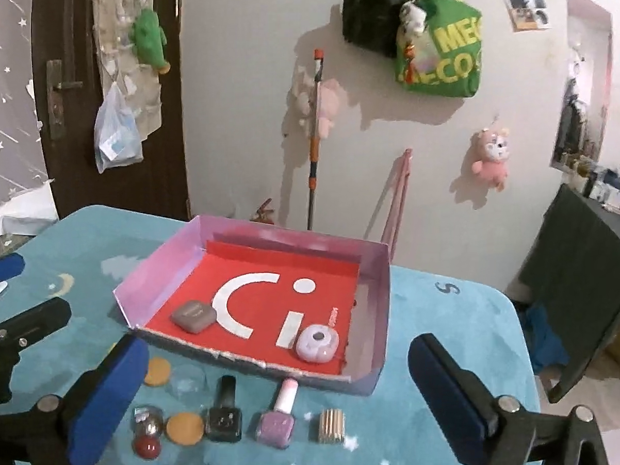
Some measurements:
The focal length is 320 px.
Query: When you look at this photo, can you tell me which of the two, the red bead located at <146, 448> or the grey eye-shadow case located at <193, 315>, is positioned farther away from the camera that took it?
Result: The grey eye-shadow case, by depth.
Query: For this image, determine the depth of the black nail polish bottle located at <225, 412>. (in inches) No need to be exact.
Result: It's roughly 11 in from the lens.
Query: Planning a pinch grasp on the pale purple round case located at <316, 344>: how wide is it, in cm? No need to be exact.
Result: It's about 5 cm across.
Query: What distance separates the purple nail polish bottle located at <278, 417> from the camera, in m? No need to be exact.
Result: Around 0.27 m.
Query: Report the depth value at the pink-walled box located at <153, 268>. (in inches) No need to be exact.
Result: Approximately 16 in.
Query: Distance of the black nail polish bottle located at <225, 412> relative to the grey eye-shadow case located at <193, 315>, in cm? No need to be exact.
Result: The distance is about 14 cm.
